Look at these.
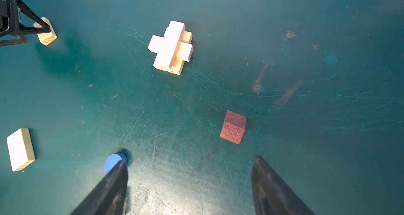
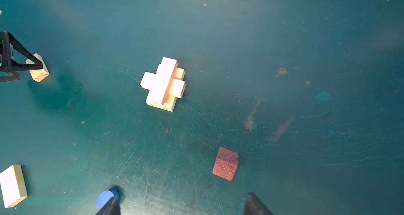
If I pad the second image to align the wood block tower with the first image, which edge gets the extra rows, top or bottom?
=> bottom
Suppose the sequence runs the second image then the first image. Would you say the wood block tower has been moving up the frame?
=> yes
